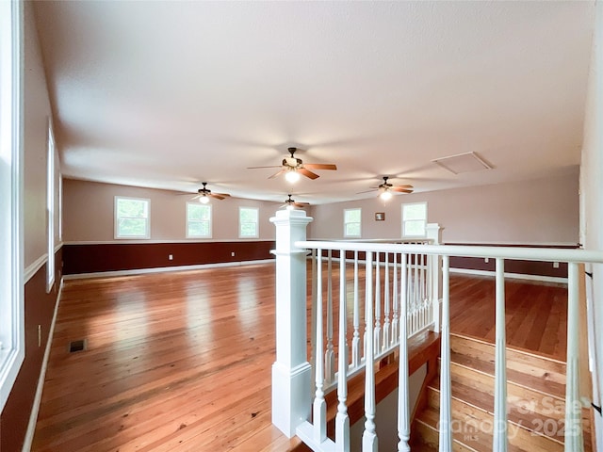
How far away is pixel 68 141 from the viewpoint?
330 centimetres

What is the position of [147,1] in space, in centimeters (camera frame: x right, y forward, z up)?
(-79, 133, 115)

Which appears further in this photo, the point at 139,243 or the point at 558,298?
the point at 139,243

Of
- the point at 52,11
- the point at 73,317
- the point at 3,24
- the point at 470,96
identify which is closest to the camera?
the point at 3,24

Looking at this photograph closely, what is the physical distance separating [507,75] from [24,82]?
2.97m

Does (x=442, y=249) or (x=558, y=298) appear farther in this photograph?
(x=558, y=298)

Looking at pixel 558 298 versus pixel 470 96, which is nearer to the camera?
pixel 470 96

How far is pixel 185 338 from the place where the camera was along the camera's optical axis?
259 cm

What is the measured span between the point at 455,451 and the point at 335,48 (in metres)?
3.28

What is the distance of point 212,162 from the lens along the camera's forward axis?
429 cm

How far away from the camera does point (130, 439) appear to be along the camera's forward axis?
135 centimetres

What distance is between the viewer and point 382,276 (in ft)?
18.3

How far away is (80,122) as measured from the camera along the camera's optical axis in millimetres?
2729

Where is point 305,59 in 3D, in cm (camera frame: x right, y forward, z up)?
(3, 178, 114)

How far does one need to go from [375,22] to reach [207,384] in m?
2.53

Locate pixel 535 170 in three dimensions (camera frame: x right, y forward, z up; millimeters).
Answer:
(4221, 4684, 994)

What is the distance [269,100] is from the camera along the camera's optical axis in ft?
7.55

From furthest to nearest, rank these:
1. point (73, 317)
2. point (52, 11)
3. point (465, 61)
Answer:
1. point (73, 317)
2. point (465, 61)
3. point (52, 11)

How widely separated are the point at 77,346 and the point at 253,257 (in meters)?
6.28

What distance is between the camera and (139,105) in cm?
239

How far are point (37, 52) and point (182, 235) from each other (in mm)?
6030

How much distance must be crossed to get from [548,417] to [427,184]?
4.82m

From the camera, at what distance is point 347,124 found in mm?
2828
